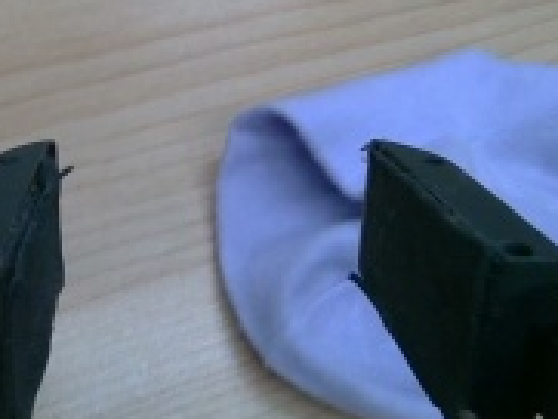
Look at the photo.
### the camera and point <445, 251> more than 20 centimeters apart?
No.

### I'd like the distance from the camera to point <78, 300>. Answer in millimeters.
160 millimeters.

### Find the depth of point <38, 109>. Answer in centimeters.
18 centimeters.

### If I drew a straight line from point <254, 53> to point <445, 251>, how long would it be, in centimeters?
14 centimeters.

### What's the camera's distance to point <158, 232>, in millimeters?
175 millimeters.

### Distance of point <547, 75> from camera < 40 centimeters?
Yes.

